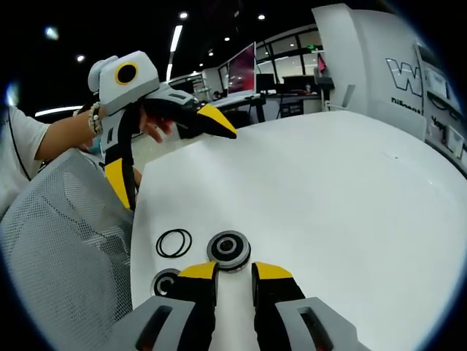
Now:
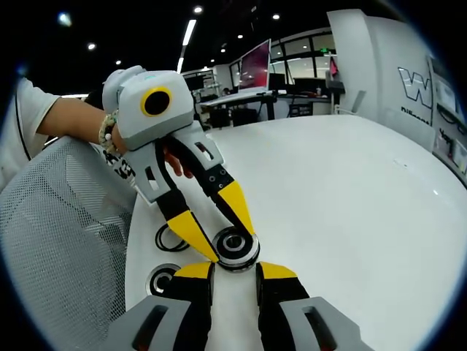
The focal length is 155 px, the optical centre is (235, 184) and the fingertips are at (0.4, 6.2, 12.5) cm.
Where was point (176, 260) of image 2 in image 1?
[176, 265]
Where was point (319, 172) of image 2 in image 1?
[309, 171]
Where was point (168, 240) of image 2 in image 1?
[168, 247]
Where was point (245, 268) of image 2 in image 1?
[239, 269]
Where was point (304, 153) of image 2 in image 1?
[294, 153]
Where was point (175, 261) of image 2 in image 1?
[175, 266]
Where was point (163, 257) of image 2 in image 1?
[164, 262]
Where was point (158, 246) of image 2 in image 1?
[159, 253]
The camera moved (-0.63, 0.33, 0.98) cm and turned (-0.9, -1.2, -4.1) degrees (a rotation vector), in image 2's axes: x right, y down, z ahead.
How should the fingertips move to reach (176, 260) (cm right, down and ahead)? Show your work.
Match in image 1: (176, 265)
Lens distortion: too large to triangulate
Depth ≈ 13.5 cm
Right of the camera ≈ -6.0 cm
Down from the camera ≈ 7.7 cm
From the fingertips = (right, down, depth) - fingertips = (-6.0, 7.7, 13.5) - (0.4, 6.2, 12.5) = (-6.4, 1.5, 1.0) cm
If I closed now, would that point be between the fingertips? no
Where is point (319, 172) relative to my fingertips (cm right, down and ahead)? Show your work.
Match in image 1: (309, 171)
Lens distortion: too large to triangulate
Depth ≈ 21.9 cm
Right of the camera ≈ 13.2 cm
Down from the camera ≈ -2.0 cm
From the fingertips = (right, down, depth) - fingertips = (13.2, -2.0, 21.9) - (0.4, 6.2, 12.5) = (12.8, -8.2, 9.4) cm
If I closed now, would that point be between the fingertips? no
